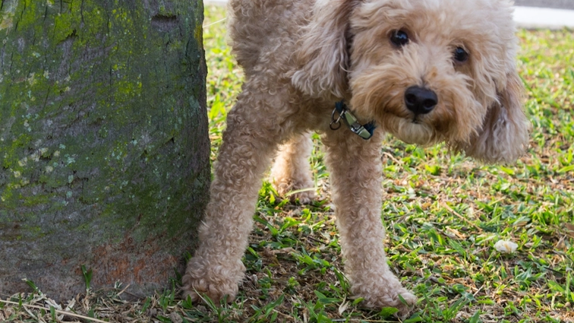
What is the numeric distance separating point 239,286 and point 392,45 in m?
1.09

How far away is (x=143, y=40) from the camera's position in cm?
253

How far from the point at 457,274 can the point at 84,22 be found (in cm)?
190

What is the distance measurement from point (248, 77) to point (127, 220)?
0.80 meters

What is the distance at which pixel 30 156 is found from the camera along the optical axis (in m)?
2.40

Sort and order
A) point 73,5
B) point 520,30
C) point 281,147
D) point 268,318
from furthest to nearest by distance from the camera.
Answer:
point 520,30 → point 281,147 → point 268,318 → point 73,5

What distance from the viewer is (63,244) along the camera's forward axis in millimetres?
2538

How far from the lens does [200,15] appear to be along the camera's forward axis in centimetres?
279

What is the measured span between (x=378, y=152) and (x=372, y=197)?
19cm

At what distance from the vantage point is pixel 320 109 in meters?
2.94

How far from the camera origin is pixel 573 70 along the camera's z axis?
5.38m

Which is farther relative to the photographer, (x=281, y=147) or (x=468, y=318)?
(x=281, y=147)

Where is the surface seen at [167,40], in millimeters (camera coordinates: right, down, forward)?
(-409, -412, 2614)

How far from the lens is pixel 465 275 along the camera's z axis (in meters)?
3.34

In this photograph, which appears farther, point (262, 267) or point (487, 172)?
point (487, 172)

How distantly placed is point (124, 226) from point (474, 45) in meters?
1.34

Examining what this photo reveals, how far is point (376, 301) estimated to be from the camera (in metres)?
3.05

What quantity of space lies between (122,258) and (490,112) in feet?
4.63

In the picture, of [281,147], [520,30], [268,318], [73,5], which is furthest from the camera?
[520,30]

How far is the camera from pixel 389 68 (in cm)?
253

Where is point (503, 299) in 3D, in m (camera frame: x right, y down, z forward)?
(0.89, 0.57, 3.22)

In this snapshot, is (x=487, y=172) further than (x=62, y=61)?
Yes

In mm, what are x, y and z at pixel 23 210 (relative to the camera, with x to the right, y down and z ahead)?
(-829, 155, 2434)
